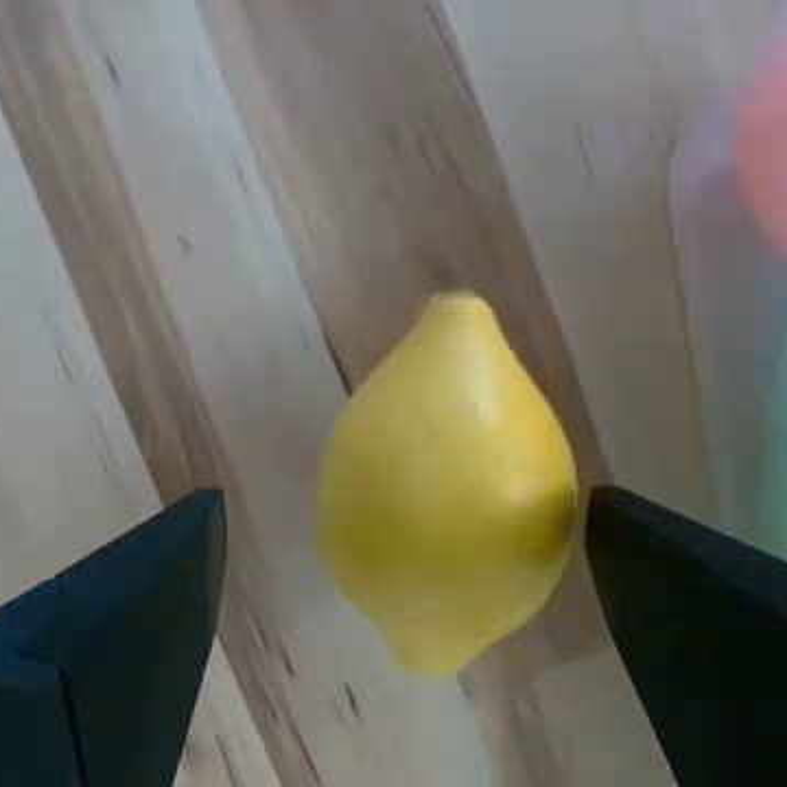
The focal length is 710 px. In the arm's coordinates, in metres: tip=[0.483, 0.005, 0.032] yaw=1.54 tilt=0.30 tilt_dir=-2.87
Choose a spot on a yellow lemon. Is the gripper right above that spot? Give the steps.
Yellow lemon: pixel (449, 482)
Spot straight below the gripper: (409, 516)
Offset right in the image ≈ 0.006 m
Offset up in the image ≈ 0.005 m
Image right, in the arm's axes = (cos(yaw), sin(yaw)) = (cos(1.54), sin(1.54)) = (0.031, 1.000)
Image up, in the arm's axes = (-sin(yaw), cos(yaw)) = (-1.000, 0.031)
Move = offset right · image right + offset up · image up = 0.006 · (0.031, 1.000) + 0.005 · (-1.000, 0.031) = (-0.005, 0.006) m
Goal = tip + move = (0.483, 0.005) + (-0.005, 0.006) = (0.478, 0.011) m
Length of the move = √((-0.005)² + 0.006²) = 0.008 m
Lined up (within 0.02 m)? 0.008 < 0.02, so yes
